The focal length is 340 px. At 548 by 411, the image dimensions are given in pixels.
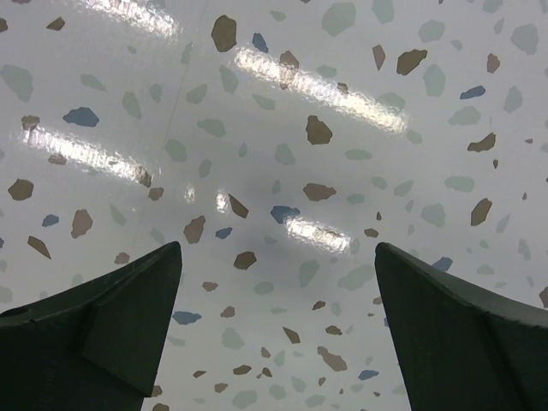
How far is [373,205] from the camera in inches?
8.88

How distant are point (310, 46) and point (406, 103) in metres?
0.068

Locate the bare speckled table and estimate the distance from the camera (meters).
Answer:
[282,171], 0.215 meters

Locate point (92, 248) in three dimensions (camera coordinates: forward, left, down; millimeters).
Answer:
(220, 124, 25)

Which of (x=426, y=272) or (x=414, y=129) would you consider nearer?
(x=426, y=272)

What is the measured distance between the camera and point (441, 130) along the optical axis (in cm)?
21.5

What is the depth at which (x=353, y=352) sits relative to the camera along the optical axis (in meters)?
0.258

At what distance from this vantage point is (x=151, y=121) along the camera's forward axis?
0.200 meters

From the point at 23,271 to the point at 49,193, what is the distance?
0.059m

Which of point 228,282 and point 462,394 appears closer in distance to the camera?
point 462,394

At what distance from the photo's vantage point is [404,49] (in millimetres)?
199

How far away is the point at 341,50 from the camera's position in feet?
0.646

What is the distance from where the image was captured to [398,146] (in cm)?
21.5

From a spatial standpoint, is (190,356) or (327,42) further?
(190,356)

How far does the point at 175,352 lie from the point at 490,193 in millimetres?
251

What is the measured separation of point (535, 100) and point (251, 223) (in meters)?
0.199

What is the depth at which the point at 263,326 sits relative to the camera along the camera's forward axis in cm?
24.6

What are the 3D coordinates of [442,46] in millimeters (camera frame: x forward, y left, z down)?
(200, -97, -99)
